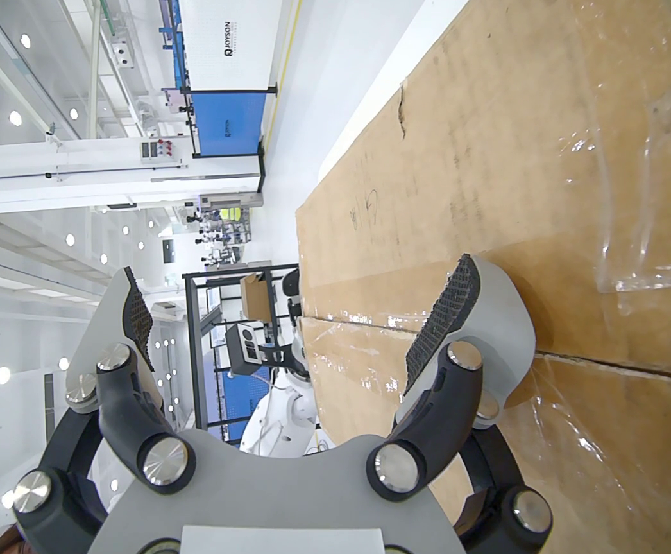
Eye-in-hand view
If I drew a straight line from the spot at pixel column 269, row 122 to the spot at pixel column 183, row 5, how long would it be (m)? Approx. 1.722 m
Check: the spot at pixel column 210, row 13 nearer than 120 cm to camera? No
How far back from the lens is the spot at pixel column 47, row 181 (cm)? Approx. 271.7 cm
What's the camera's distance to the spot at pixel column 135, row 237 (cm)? Approx. 537.9 cm
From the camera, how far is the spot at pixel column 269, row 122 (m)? Approx. 3.859 m
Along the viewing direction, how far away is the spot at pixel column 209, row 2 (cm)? Approx. 223.6 cm
